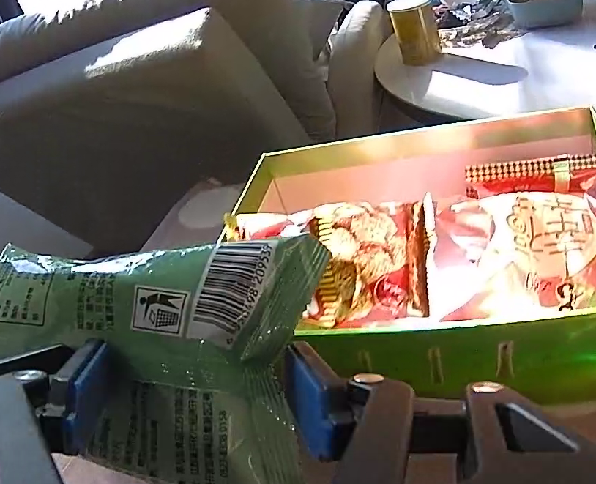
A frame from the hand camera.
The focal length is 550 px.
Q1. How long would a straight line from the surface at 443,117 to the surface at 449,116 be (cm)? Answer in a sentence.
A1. A string stretched from the surface at 443,117 to the surface at 449,116 would measure 1.3 centimetres.

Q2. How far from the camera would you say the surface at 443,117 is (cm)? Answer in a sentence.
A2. Along the camera's viewing axis, the surface at 443,117 is 79.4 centimetres out.

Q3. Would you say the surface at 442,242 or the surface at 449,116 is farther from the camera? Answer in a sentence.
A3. Of the pair the surface at 442,242 and the surface at 449,116, the one farther out is the surface at 449,116.

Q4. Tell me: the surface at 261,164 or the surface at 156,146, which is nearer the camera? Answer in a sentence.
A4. Comparing how far the surface at 261,164 and the surface at 156,146 are from the camera, the nearer is the surface at 261,164.

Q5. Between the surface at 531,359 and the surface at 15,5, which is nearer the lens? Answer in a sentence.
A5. Comparing how far the surface at 15,5 and the surface at 531,359 are from the camera, the nearer is the surface at 531,359.

